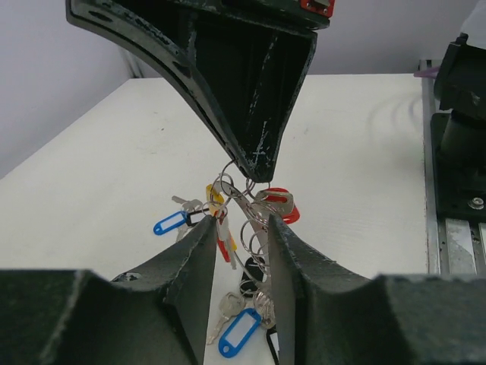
camera depth of the blue tag at pixel <245, 323> ... 28 centimeters
